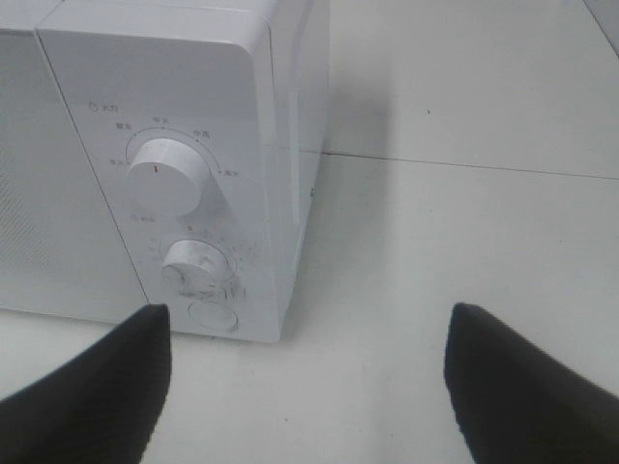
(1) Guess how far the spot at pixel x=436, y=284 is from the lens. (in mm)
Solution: Estimated at 424 mm.
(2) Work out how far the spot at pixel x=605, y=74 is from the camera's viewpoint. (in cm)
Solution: I'd estimate 68 cm.
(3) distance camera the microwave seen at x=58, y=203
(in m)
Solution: Around 0.29 m.
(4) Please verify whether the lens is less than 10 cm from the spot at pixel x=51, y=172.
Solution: no
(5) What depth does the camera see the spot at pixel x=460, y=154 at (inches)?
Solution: 22 in.
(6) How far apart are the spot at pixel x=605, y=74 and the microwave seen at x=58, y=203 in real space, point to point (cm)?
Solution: About 71 cm.
